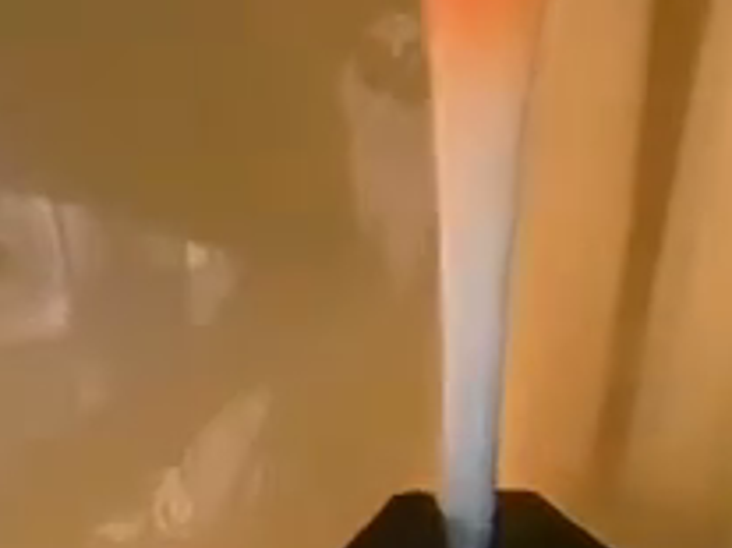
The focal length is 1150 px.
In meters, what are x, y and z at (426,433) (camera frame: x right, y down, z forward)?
(0.008, 0.020, 0.145)

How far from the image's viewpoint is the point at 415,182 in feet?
0.426

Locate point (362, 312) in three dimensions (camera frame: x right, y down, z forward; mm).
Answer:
(0, 5, 136)

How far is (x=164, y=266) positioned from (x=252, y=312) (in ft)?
0.038

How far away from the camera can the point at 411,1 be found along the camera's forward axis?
0.396 ft

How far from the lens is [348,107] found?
12.5 centimetres

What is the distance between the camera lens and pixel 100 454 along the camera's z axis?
0.137 m

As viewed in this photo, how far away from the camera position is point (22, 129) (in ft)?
0.391

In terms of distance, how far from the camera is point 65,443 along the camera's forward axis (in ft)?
0.446

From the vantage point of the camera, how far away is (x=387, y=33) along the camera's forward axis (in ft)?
0.399

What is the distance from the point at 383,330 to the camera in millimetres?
137

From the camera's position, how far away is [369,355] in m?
0.138

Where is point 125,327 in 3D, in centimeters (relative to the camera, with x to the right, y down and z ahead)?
(-2.7, 0.6, 13.1)
